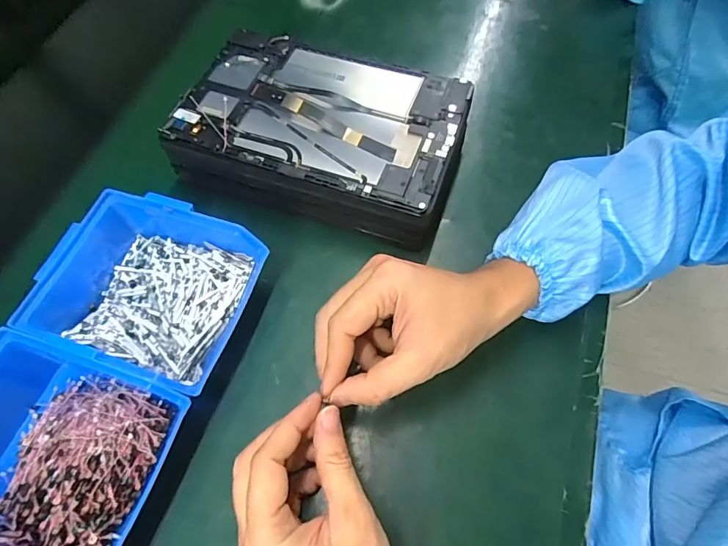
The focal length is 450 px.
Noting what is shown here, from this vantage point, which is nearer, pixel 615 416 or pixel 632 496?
pixel 632 496

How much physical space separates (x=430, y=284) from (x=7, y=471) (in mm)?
319

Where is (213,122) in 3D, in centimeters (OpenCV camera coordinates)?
(-12.9, -12.9, 38.1)

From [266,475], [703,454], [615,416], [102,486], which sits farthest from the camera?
[615,416]

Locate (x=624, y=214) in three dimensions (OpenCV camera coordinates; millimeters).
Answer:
(192, -43, 328)

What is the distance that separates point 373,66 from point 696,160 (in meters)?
0.271

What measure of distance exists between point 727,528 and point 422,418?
0.193m

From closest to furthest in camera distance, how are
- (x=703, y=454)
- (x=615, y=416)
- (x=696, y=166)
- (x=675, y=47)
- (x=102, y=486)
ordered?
(x=102, y=486) → (x=696, y=166) → (x=703, y=454) → (x=615, y=416) → (x=675, y=47)

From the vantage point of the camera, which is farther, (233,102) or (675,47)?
(675,47)

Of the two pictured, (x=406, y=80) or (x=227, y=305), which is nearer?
(x=227, y=305)

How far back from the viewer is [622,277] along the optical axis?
331 millimetres

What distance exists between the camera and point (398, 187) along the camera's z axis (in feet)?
1.139

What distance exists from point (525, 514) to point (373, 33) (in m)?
0.497

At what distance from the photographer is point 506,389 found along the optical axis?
13.28 inches

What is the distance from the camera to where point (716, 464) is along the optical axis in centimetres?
35.2

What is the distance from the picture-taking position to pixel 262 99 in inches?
15.58

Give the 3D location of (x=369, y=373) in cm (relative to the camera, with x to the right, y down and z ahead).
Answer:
(0.3, 6.2, 27.2)

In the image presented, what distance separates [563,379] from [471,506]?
11.5 cm

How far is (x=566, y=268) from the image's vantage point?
29.6 cm

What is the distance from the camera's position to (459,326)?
272 mm

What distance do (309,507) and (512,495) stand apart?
0.138 metres

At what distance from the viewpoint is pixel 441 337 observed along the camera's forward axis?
0.876ft

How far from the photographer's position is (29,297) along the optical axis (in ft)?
1.017
